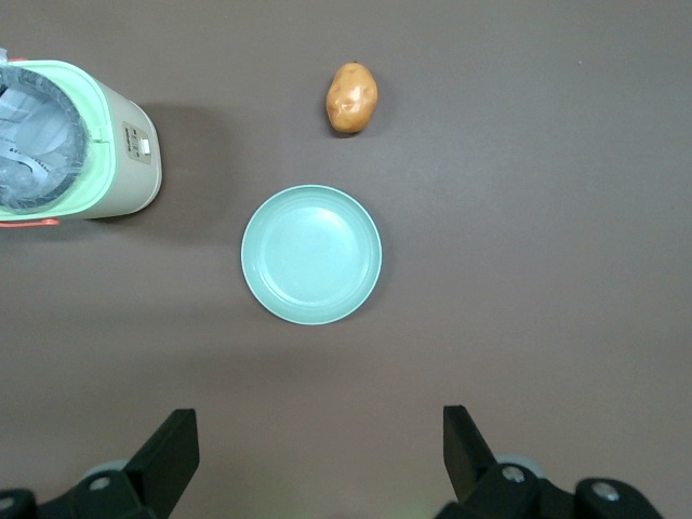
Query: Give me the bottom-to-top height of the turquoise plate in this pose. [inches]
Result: 0.7 in
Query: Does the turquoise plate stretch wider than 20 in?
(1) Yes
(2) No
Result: (2) No
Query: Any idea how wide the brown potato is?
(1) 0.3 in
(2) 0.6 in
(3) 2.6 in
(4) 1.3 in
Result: (3) 2.6 in
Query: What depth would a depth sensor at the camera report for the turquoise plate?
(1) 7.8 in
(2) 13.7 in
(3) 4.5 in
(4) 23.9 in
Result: (4) 23.9 in
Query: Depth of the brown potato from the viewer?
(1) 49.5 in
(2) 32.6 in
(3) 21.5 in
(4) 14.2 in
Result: (3) 21.5 in
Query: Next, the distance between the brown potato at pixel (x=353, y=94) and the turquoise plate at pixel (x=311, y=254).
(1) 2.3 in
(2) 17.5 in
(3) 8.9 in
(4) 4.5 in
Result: (3) 8.9 in
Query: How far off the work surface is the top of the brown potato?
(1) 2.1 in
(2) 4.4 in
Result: (1) 2.1 in
